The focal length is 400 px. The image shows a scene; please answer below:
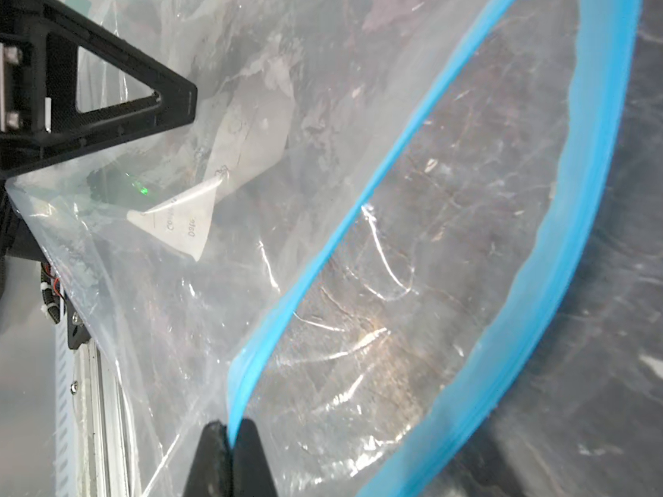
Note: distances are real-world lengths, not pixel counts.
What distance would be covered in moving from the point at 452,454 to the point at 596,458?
0.03m

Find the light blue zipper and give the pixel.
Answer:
[382,176]

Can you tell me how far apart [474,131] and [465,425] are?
8.0 cm

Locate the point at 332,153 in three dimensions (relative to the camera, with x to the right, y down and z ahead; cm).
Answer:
(-0.1, -3.8, 17.0)

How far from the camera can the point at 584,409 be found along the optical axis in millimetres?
111

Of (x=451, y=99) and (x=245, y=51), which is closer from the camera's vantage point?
(x=451, y=99)

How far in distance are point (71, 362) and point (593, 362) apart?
34.4 cm

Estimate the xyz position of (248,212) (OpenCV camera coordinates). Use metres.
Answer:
(-0.042, -0.017, 0.196)

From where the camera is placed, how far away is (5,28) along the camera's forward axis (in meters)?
0.11

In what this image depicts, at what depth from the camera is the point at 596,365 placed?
11.1cm

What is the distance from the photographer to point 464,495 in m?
0.12

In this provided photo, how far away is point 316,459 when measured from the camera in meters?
0.15

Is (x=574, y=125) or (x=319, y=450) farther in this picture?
(x=319, y=450)

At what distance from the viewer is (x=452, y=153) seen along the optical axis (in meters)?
0.14

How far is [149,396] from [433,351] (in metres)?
0.17

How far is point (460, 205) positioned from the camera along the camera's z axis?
135 mm

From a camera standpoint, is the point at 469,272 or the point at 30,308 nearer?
the point at 469,272

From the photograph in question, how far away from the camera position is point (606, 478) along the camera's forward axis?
107 mm
